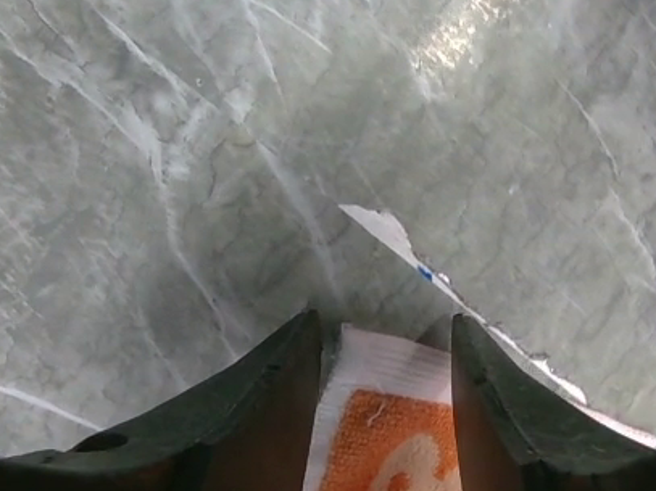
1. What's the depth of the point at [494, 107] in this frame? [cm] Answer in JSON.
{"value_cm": 13.6}
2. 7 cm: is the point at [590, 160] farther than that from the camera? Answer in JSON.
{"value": true}
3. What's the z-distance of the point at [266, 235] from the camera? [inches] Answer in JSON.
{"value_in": 5.7}
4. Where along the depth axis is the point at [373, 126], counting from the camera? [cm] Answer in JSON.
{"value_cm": 13.7}
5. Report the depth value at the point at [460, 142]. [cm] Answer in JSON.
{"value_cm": 13.9}
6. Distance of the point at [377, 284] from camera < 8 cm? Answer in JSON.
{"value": false}
